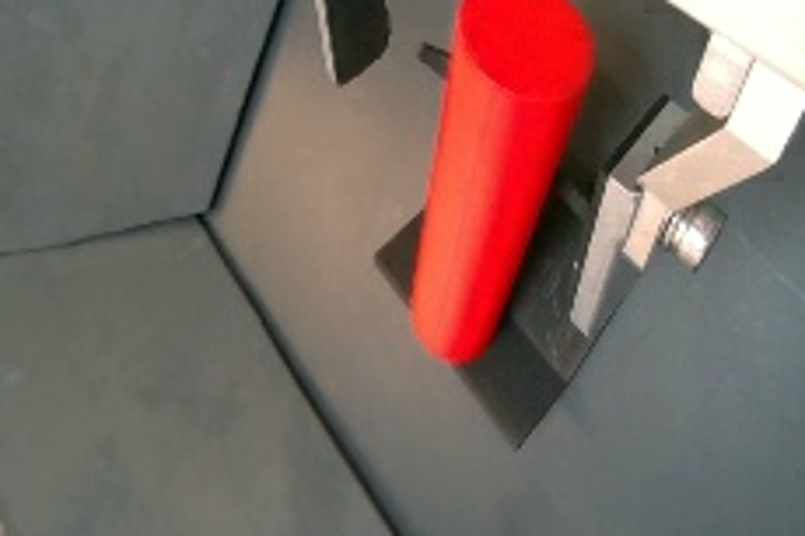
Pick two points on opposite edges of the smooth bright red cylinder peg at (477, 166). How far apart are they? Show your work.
True span ~ 4.5 cm
Edges: (436, 160), (550, 179)
Span in pixels = sqrt((550 - 436)**2 + (179 - 160)**2) = 116 px
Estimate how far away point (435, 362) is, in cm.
35.8
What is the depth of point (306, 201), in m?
0.409
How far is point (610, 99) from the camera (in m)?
0.287
